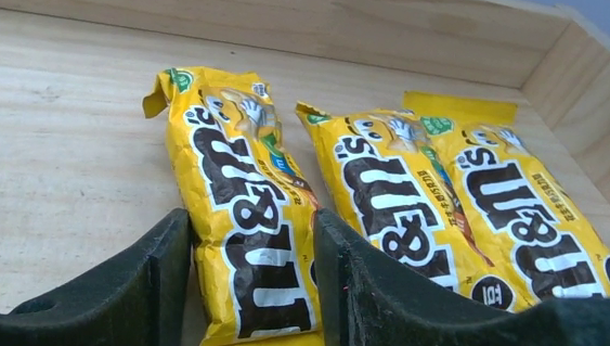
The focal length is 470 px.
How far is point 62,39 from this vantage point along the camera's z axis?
21.7 cm

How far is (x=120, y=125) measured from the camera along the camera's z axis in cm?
18.9

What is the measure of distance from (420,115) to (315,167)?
0.06 meters

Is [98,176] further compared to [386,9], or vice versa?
[386,9]

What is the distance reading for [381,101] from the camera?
0.26 meters

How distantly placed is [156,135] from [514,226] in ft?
0.47

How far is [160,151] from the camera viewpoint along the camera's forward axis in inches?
7.27

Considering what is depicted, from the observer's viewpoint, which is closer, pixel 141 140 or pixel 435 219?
pixel 435 219

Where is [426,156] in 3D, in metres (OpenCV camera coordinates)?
(0.045, -0.006, 0.181)

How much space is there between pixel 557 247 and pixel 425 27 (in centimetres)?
14.2

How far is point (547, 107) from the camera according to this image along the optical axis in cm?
29.4

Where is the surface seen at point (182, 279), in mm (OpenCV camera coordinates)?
(-33, 29, 126)

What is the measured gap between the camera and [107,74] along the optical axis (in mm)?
209

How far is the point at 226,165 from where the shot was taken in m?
0.15

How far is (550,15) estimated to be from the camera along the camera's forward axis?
277 mm

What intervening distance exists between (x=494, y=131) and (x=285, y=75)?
106mm

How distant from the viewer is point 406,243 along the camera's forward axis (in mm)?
149

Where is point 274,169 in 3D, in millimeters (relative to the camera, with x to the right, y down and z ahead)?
(-10, -1, 155)

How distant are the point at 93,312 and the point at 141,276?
0.92 inches

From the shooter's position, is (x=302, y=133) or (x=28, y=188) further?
(x=302, y=133)

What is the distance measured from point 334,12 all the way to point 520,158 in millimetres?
117

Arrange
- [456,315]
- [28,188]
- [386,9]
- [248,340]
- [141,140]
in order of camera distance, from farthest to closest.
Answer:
1. [386,9]
2. [141,140]
3. [28,188]
4. [248,340]
5. [456,315]

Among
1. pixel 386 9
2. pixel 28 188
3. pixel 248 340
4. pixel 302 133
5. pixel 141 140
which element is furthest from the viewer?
pixel 386 9
